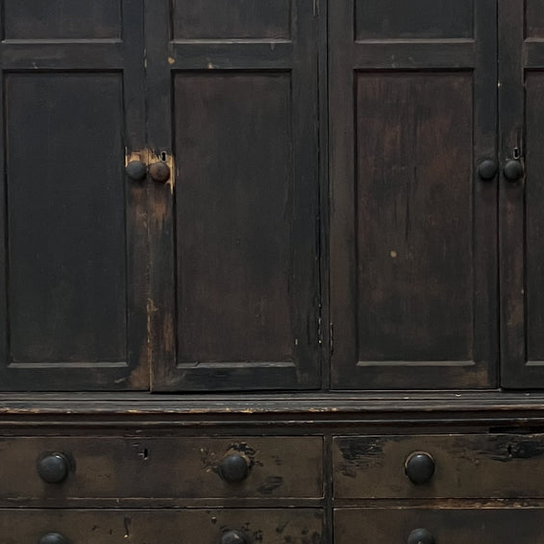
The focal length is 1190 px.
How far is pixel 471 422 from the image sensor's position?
8.20 ft

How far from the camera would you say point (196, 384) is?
2.57m

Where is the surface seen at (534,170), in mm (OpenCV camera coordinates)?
(569, -219, 2552)

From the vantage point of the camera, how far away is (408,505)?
250 cm

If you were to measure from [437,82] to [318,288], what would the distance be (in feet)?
1.68

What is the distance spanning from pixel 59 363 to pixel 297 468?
1.86ft

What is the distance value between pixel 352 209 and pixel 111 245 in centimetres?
53

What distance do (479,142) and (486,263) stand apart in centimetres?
26

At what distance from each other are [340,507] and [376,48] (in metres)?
0.99

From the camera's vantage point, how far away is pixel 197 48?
2.58 m

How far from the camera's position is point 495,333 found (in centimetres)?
255

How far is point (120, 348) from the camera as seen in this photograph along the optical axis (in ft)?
8.52

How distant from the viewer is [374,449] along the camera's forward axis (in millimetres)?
2516

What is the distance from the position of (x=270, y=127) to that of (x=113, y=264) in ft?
1.48

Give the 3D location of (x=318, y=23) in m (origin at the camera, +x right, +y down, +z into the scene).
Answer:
(0.10, -0.53, 2.57)

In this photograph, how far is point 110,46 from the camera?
260 cm

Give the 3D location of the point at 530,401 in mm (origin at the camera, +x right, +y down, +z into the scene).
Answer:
(551, 275, 2493)

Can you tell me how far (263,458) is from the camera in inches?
99.5
